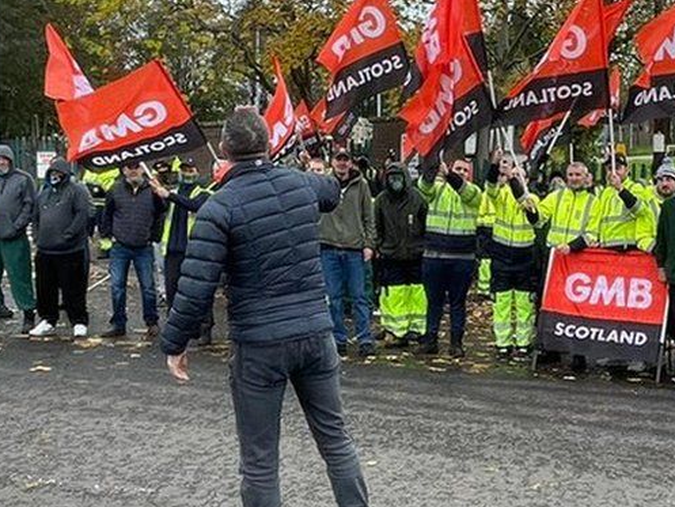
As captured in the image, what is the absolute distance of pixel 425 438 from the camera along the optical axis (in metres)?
7.19

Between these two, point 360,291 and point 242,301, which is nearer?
point 242,301

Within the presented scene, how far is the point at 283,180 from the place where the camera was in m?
4.78

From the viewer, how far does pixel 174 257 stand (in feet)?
37.5

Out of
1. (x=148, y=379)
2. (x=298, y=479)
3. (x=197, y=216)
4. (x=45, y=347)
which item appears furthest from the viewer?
(x=45, y=347)

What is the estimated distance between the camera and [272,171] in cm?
481

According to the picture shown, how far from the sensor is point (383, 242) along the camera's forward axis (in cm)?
1115

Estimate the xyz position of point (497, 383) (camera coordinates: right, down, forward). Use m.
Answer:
(1.37, 1.11, 9.17)

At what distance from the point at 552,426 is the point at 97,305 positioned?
26.9 ft

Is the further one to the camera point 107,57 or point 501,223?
point 107,57

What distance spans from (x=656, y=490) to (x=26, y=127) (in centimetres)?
5032

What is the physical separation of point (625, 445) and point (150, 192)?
6.21 metres

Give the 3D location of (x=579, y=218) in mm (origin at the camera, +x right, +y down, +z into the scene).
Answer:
(2213, -323, 9806)

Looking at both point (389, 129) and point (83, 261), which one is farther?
point (389, 129)

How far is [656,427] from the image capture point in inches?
298

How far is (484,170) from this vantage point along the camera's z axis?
15.0 metres

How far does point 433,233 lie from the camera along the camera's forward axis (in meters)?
10.7

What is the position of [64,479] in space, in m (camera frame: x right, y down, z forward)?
(-1.56, 1.29, 6.28)

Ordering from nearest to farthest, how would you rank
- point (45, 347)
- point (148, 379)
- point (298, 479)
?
1. point (298, 479)
2. point (148, 379)
3. point (45, 347)

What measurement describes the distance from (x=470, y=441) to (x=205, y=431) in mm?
1783

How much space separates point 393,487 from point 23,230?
6.90 m

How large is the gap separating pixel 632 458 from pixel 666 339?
10.5 ft

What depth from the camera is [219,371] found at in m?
9.61
